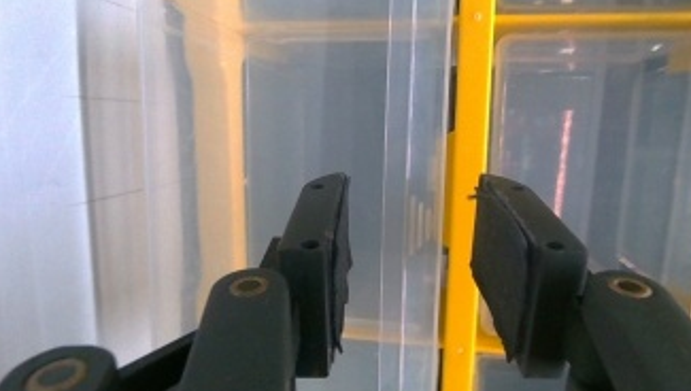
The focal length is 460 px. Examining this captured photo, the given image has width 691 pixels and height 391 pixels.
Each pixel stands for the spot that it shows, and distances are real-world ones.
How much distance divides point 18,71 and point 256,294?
10.0 centimetres

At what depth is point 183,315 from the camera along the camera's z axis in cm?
19.4

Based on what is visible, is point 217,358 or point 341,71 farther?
point 341,71

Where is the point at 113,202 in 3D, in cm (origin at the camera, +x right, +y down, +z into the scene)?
(-7.6, 0.2, 15.7)

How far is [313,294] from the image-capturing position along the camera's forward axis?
0.08 metres

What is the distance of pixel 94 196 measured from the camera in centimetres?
14.9

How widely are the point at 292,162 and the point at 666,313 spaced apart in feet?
0.46

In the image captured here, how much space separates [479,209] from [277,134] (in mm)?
99

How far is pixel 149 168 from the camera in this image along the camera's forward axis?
0.17 metres

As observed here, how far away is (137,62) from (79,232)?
0.06 metres

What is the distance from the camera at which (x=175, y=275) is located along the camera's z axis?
0.622 ft

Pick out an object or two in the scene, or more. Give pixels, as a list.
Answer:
- clear drawer (275,160)

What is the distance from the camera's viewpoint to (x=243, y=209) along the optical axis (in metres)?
0.19

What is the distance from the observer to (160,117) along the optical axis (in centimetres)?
17.4

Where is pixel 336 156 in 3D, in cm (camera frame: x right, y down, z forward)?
(-0.3, -1.5, 17.8)

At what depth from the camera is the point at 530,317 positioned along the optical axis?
7.6cm

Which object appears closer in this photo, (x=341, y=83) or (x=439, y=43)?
(x=439, y=43)

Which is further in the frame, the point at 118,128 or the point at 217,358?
the point at 118,128
